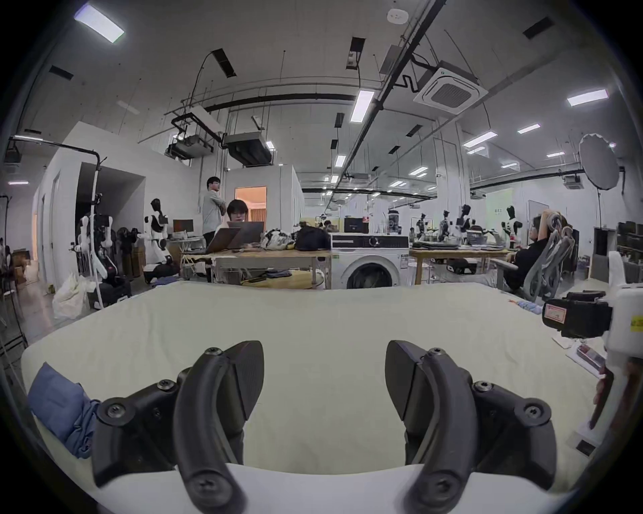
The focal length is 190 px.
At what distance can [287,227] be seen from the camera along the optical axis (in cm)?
613.0

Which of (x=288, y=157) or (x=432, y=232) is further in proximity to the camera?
(x=288, y=157)

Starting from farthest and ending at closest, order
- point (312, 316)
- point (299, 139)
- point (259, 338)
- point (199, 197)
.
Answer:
point (299, 139) → point (199, 197) → point (312, 316) → point (259, 338)

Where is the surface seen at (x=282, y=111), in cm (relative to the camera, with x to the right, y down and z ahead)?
(-135.4, -499.2, 518.6)

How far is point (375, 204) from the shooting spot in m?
7.83

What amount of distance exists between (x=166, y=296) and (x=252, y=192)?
19.635 feet

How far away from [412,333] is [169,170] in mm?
6055

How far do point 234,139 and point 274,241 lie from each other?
15.286ft

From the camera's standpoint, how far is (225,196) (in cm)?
565.7

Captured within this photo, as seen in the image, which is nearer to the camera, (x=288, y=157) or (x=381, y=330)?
(x=381, y=330)

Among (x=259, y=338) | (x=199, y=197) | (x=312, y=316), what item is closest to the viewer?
(x=259, y=338)

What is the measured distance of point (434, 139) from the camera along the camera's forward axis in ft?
17.50

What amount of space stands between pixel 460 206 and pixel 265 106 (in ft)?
24.06

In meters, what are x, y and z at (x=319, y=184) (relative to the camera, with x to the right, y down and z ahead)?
(-0.099, -3.310, 8.267)

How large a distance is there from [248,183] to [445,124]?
21.431ft

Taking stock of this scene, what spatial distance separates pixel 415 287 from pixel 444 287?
0.612 ft

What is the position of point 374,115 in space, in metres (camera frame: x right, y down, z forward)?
(1.213, -3.288, 3.524)

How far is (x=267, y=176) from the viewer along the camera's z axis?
5758mm

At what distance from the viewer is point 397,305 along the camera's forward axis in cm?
73.9

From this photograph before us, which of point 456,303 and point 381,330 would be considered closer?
point 381,330

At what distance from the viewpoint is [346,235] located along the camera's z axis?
1294 mm

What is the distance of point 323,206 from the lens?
8.28 metres

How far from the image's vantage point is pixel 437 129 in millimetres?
4445
